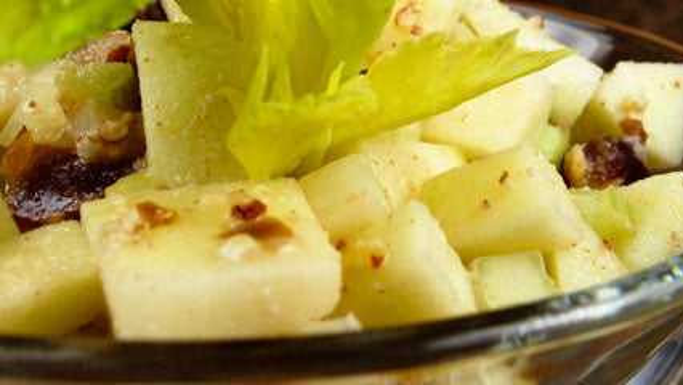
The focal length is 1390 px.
Input: Find the distance between the green leafy garnish @ (441, 77) and the camera. Use cm.
Output: approx. 13.4 centimetres
Input: How far off is the white fruit cube @ (214, 260) from whoever took this picture (cm)?
Output: approx. 11.2 centimetres
